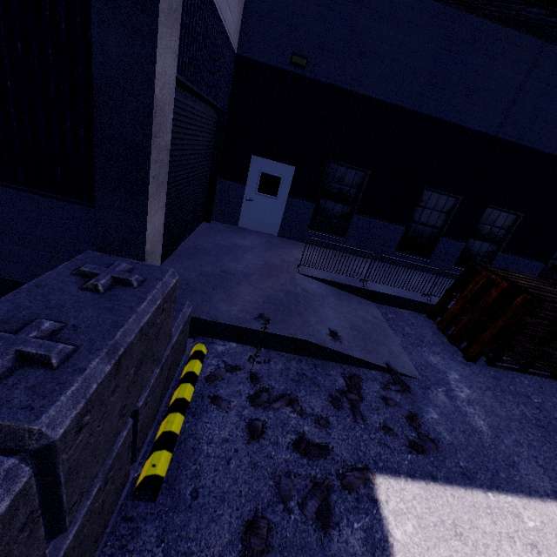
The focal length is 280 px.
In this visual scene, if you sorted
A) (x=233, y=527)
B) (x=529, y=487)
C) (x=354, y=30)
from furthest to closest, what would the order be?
(x=354, y=30), (x=529, y=487), (x=233, y=527)

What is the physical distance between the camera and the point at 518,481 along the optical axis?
3.93m

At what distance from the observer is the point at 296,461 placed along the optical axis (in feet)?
11.1

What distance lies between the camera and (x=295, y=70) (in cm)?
825

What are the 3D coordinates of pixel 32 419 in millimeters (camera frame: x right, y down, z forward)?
(-1155, 665, 1309)

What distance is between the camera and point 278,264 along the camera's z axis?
796 cm

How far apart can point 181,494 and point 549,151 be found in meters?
13.5

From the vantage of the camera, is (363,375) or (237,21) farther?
(237,21)

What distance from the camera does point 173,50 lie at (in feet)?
11.5

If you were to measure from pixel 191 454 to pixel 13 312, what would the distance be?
2.33 meters

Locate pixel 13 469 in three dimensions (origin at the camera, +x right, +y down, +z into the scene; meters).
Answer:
(-1.09, 0.79, 1.15)

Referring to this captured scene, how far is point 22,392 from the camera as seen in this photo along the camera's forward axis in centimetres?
141

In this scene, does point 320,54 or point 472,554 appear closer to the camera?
point 472,554

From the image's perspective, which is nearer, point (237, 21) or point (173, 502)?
point (173, 502)

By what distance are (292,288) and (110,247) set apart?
13.0 feet

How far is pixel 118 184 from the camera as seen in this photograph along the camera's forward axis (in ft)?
12.1

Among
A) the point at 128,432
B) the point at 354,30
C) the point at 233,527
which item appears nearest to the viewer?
the point at 128,432

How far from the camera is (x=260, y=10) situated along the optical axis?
7672 mm

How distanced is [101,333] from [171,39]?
3612 millimetres

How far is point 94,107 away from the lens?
332 cm

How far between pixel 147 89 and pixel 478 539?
6359 millimetres

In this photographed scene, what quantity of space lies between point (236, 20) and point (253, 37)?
33.6 inches

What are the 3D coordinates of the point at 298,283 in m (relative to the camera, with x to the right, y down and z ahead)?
(0.50, 0.12, 7.13)
